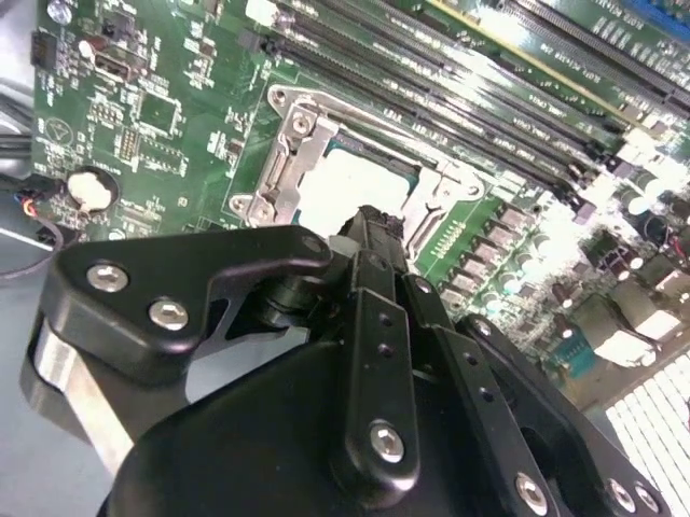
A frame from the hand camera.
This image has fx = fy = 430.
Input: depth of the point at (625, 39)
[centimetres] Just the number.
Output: 15.6
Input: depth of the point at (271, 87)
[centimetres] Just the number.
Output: 17.2
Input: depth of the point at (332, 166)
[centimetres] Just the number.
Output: 18.3
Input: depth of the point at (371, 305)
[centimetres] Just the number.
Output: 9.3
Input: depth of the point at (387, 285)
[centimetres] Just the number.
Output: 11.2
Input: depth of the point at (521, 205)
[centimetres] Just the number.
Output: 19.7
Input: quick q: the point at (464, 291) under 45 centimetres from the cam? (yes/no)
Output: yes
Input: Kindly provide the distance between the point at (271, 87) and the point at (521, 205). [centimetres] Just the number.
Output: 12.2
